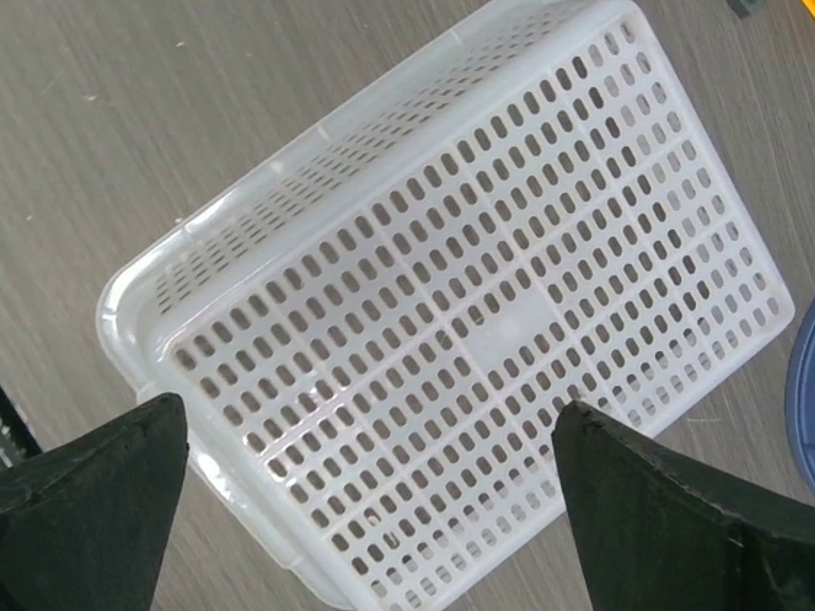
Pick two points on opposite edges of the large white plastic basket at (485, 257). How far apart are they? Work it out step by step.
Actual size ≈ 32.8 cm
Edges: (216, 491), (694, 118)
Apparent size = √((694 - 216)² + (491 - 118)²) = 606 px
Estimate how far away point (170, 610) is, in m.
0.38
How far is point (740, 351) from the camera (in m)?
0.32
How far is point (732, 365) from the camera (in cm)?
31.8
